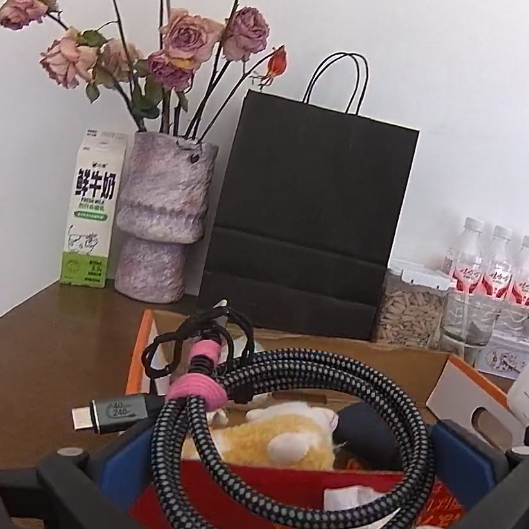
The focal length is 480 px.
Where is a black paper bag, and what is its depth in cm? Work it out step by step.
Location: (315, 180)
Edges: (219, 199), (392, 240)
Span in pixels = √((392 − 219)² + (240 − 199)²) = 178 px
True span ≈ 24.9 cm
Distance from the camera = focal length × true span / span in pixels = 480 × 24.9 / 178 = 67.1 cm
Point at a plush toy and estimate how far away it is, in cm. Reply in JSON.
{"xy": [290, 435], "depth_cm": 27.4}
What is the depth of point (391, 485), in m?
0.257
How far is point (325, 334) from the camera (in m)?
0.701
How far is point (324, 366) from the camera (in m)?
0.166
